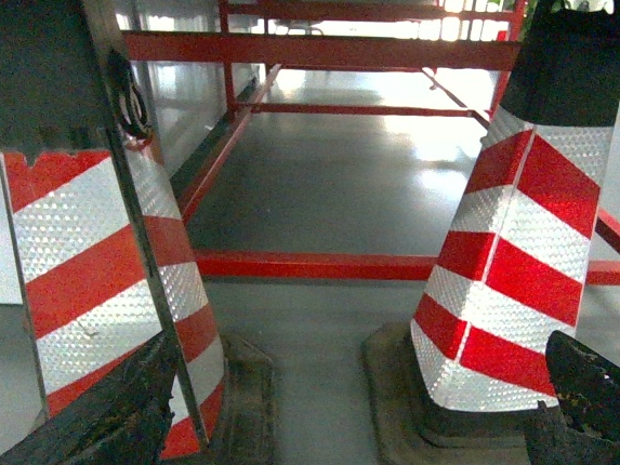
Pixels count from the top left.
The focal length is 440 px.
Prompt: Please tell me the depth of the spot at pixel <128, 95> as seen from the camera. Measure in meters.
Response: 0.423 m.

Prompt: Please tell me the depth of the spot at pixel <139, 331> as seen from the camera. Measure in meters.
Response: 0.441 m.

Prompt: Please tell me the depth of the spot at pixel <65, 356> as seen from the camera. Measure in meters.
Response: 0.457 m.

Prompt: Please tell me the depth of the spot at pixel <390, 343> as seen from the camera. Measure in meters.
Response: 0.900 m.

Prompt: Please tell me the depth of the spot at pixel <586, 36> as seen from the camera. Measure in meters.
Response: 0.464 m.

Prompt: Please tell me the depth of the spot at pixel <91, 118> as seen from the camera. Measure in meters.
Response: 0.384 m.

